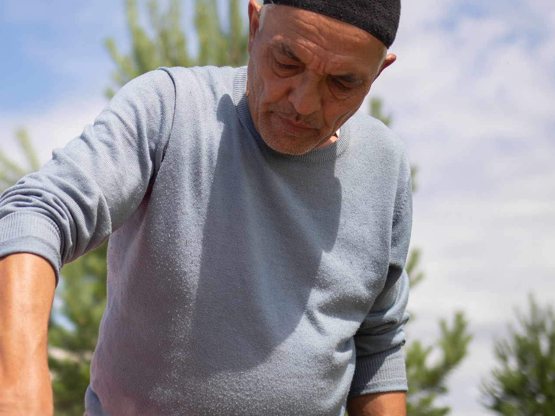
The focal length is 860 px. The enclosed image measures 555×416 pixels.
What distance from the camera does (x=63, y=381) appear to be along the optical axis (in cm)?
815

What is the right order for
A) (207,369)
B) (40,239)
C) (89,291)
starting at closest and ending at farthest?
(40,239) → (207,369) → (89,291)

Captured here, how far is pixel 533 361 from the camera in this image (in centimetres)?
1476

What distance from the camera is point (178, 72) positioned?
1.56 metres

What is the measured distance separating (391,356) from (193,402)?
485mm

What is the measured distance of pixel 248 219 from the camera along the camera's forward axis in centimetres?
146

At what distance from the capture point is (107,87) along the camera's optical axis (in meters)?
8.67

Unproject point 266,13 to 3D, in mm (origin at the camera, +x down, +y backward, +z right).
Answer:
(-326, -1452, -21)

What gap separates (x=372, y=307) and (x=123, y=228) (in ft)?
1.62

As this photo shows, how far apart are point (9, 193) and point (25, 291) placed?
0.58 ft

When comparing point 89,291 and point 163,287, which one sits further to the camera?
point 89,291

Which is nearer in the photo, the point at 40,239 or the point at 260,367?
the point at 40,239

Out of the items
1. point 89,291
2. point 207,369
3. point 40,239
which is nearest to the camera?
point 40,239

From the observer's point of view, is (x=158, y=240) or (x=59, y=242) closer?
(x=59, y=242)

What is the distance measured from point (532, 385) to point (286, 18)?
14322mm

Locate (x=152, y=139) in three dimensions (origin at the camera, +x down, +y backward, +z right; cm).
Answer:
(-11, -142, -21)

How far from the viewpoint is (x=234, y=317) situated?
1395 mm

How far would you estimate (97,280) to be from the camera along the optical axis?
27.6 ft

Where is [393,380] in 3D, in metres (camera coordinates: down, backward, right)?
(0.33, -1.67, 0.22)

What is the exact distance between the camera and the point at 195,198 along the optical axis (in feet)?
4.78

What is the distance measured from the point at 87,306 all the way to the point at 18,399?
24.2ft

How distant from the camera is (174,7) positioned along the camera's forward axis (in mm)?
8890

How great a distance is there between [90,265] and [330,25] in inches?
292
